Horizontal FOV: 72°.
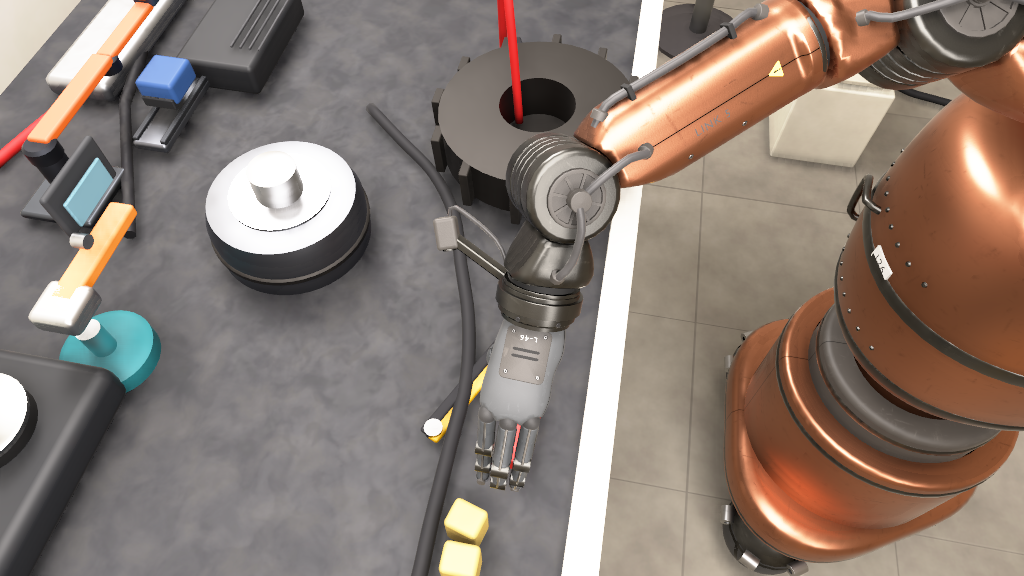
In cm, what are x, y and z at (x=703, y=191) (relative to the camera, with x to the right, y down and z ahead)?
(56.3, -28.4, 206.4)

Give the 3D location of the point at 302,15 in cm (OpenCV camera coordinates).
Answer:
(-33.8, -43.9, 113.1)

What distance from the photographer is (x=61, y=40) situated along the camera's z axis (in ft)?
3.623

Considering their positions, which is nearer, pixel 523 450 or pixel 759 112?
pixel 759 112

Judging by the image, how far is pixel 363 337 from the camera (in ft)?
2.689

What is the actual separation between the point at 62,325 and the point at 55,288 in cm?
4.5

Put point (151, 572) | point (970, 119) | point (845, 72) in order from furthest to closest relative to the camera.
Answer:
point (970, 119) > point (151, 572) > point (845, 72)

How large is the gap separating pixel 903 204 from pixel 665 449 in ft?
3.036

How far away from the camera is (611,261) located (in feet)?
2.862

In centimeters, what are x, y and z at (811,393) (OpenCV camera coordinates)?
(50.1, 17.6, 117.4)

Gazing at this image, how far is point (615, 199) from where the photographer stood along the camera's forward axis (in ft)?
1.578

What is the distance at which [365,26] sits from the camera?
3.708ft

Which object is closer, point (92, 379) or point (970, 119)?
point (92, 379)

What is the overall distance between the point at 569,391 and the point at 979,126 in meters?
0.542

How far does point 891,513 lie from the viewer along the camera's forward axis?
1200mm

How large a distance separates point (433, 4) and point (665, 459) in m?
1.092

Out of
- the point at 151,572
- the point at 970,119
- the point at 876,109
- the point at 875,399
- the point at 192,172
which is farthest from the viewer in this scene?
the point at 876,109

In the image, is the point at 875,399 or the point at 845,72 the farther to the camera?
the point at 875,399

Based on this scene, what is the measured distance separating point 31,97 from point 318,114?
42.8 centimetres

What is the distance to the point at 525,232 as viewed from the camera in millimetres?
522

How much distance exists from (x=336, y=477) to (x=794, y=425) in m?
0.807

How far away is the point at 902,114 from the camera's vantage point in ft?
7.376

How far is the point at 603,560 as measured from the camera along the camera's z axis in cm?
149.7
